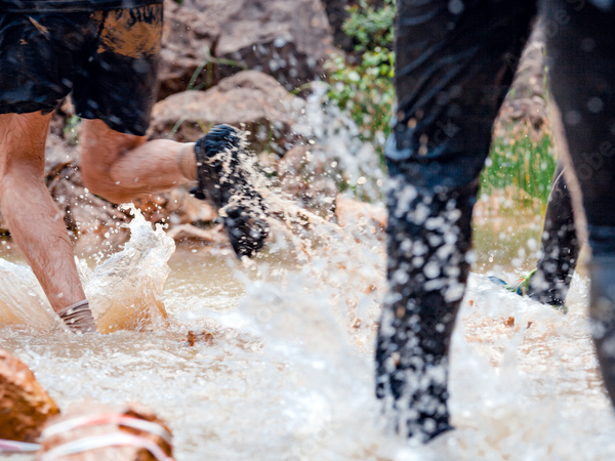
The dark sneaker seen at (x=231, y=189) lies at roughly 2.347 meters from the camera.
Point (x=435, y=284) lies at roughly 1.575 meters from the camera.
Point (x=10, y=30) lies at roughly 2.188 meters from the camera.
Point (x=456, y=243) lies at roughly 1.570 meters from the camera.
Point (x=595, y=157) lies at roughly 1.312 meters from the camera.
